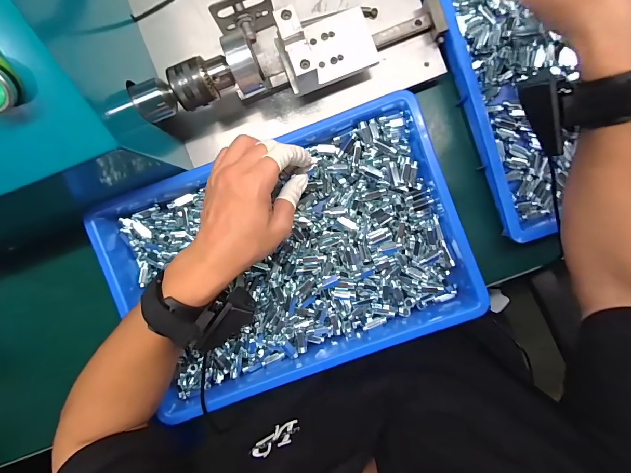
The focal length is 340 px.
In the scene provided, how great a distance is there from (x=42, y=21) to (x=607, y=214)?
0.588 meters

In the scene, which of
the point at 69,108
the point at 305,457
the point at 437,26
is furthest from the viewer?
the point at 437,26

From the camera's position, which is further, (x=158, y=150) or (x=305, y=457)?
(x=158, y=150)

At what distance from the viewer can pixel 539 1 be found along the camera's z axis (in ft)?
0.888

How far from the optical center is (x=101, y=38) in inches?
15.95

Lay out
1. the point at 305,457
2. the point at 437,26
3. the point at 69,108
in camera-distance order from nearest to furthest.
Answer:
the point at 69,108 → the point at 305,457 → the point at 437,26

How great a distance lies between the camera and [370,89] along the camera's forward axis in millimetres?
381

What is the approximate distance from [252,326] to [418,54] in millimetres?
357

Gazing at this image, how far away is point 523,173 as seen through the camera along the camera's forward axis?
38.2cm

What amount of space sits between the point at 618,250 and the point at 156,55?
0.495 m

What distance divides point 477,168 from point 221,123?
306mm

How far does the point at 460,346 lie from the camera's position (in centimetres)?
40.1

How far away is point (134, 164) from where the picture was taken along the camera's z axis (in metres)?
0.383

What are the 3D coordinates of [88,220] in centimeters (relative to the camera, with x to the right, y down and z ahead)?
(-23.7, -1.7, 36.3)

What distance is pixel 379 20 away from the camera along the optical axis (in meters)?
0.375

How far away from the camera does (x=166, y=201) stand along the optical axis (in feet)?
1.306

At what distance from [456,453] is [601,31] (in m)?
0.313

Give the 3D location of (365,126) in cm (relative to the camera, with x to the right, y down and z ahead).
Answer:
(5.4, -11.7, 35.6)

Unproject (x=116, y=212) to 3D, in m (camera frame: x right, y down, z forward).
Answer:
(-0.223, -0.028, 0.389)

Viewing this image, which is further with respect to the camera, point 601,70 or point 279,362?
point 279,362

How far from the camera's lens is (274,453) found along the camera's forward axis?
280 mm

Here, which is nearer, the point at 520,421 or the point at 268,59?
the point at 520,421

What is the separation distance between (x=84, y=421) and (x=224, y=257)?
18.9 centimetres
